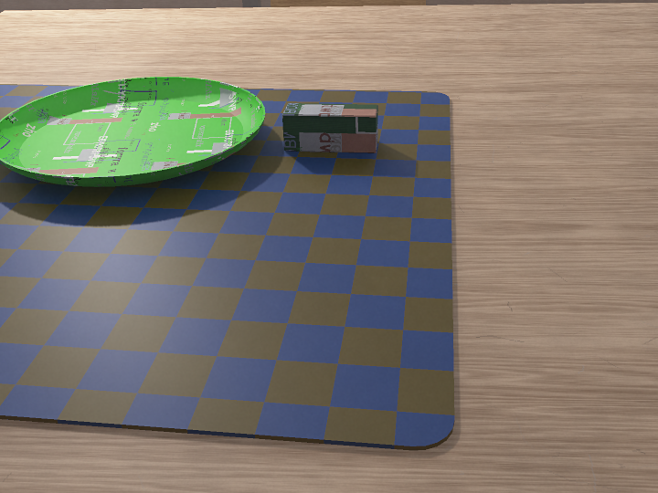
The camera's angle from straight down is 59°.
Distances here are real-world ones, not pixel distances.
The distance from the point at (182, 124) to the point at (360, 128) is 143 mm.
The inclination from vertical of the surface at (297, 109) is 90°.
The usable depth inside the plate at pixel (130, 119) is 14 mm.
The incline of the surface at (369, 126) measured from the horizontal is 90°.
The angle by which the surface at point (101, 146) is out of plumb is 90°.
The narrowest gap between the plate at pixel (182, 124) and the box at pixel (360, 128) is 16 mm.
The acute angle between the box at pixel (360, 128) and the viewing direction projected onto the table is 82°.
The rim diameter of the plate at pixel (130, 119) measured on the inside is 191 mm.
